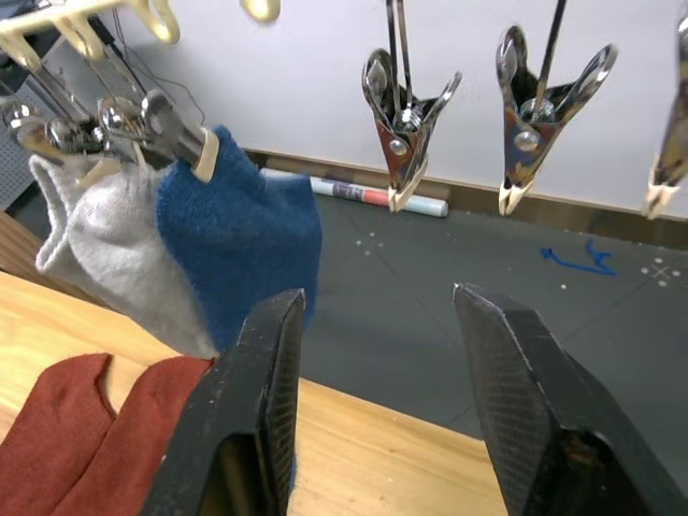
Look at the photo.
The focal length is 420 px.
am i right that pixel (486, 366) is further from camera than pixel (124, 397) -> No.
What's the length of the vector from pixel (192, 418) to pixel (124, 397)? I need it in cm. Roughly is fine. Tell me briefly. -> That's roughly 33 centimetres.
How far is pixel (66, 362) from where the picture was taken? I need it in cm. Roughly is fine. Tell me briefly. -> 36 centimetres from the camera.
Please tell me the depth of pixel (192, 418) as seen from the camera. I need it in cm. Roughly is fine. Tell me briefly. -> It's roughly 6 centimetres from the lens.
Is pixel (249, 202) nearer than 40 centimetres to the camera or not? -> Yes.
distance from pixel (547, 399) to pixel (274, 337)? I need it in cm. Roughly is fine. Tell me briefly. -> ~4 centimetres
